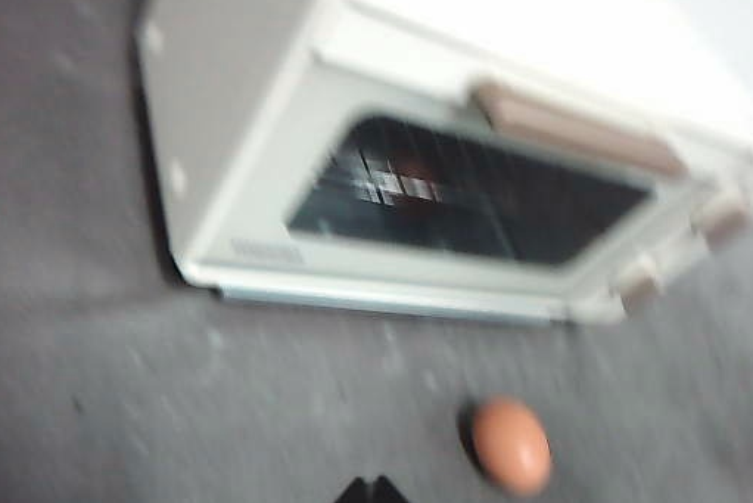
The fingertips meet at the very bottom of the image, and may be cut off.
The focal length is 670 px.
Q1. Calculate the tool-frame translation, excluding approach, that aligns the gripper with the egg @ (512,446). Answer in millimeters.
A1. Move 85 mm right and 137 mm down.

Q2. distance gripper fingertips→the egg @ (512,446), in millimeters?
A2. That's about 302 mm.

